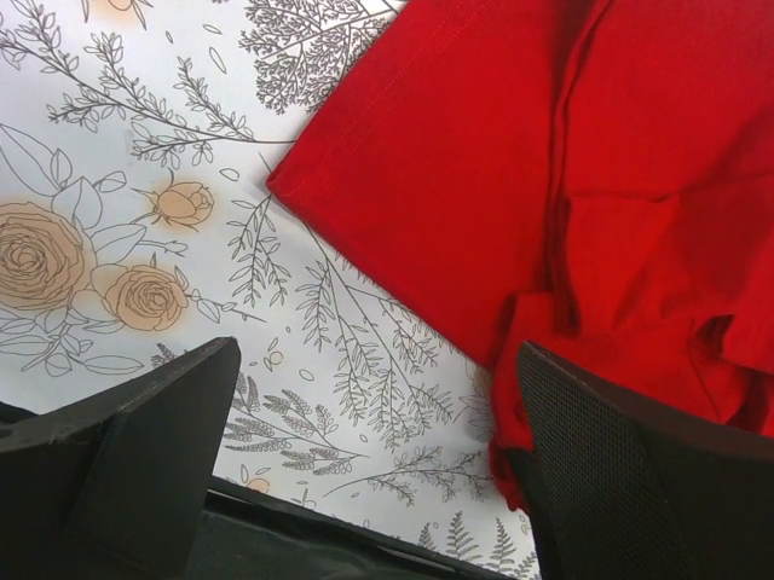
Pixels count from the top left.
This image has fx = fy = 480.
How far forward is the red hem seen at (347, 114), measured from the fingertips along where the gripper points? (Unit: cm) Round it. Return JSON.
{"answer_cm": 9}
